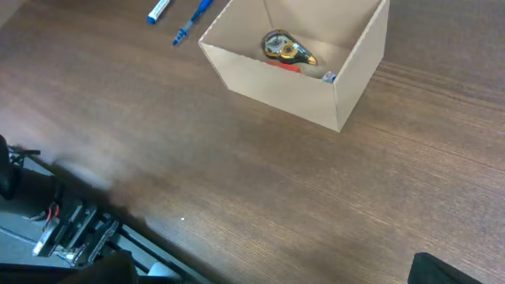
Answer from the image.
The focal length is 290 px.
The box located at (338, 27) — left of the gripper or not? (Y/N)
N

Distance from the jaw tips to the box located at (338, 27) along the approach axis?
Something like 14.5 inches.

